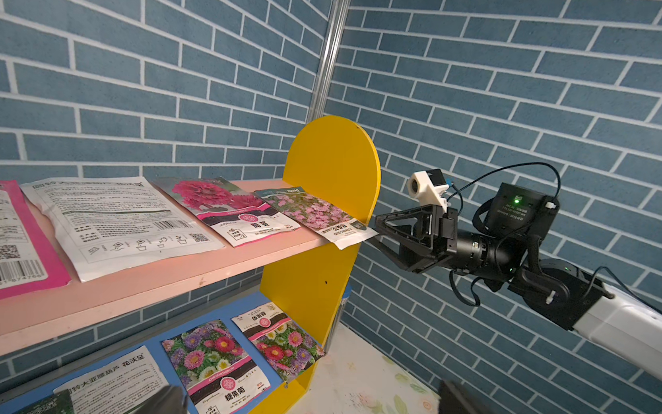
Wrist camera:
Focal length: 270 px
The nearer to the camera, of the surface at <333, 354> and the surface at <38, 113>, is the surface at <38, 113>.
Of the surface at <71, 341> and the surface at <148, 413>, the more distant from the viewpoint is the surface at <71, 341>.
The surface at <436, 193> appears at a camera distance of 40.7cm.
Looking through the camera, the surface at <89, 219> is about 21.1cm away.
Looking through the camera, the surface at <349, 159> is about 46.6cm away.
